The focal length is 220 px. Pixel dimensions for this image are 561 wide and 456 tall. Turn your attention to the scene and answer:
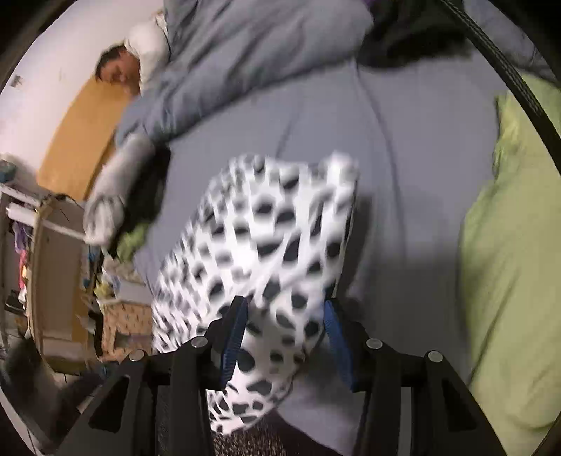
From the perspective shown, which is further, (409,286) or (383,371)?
(409,286)

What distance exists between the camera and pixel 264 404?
4.42 inches

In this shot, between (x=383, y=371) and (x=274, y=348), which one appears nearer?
(x=383, y=371)

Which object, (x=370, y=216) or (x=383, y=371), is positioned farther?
(x=370, y=216)

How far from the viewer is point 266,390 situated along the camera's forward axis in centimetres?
11.2

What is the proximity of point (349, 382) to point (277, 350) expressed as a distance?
0.06 metres

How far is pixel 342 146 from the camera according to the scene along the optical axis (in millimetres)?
189

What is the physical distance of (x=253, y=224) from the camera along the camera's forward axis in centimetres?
14.1

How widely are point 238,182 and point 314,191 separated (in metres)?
0.06

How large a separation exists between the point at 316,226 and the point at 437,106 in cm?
19.1

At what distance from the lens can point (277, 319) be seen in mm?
120

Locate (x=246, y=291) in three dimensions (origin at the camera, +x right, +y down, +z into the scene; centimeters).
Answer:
(-2.1, 3.3, 13.3)

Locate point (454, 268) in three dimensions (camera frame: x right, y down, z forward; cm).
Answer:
(12.6, 2.1, 11.7)

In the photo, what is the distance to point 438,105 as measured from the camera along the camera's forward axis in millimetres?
142

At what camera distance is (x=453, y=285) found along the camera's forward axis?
0.11 m

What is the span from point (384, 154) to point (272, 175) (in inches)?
4.18

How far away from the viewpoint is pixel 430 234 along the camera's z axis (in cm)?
13.2

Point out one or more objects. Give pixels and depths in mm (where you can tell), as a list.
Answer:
- light green cloth (508,263)
- bunched grey-blue duvet (252,55): 243 mm
- smooth grey-blue sheet (413,168): 149 mm
